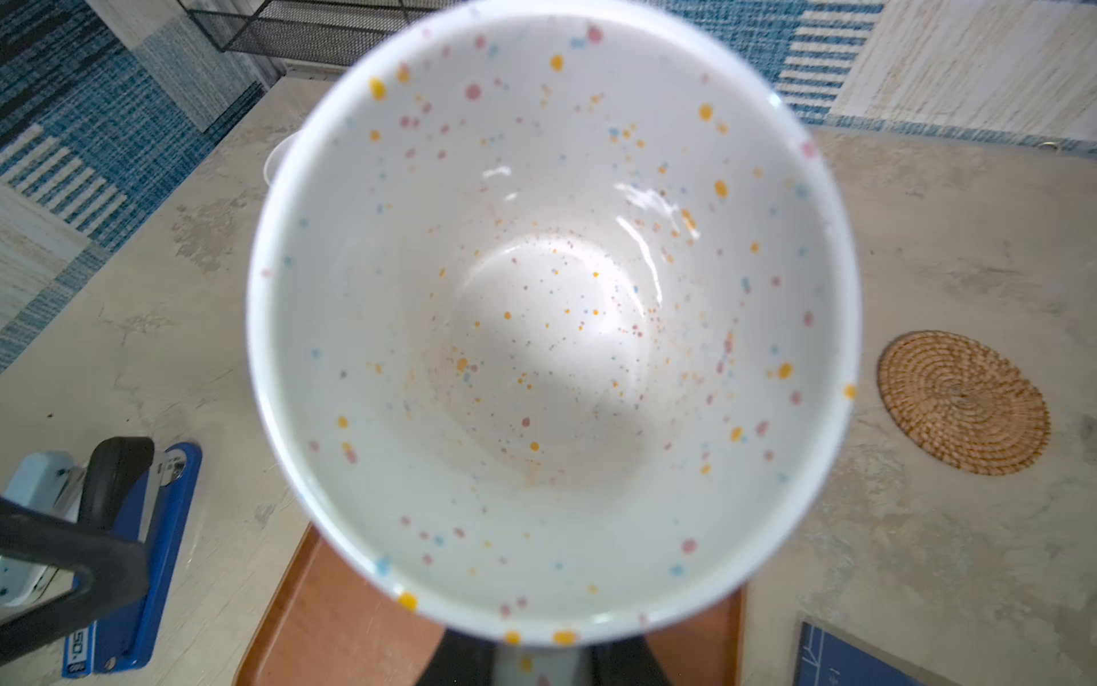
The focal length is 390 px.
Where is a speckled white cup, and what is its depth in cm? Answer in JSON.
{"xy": [554, 298], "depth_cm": 11.3}
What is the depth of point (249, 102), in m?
0.653
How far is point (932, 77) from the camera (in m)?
0.410
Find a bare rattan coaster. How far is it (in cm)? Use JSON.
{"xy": [961, 401], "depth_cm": 29.4}
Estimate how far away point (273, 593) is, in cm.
28.9
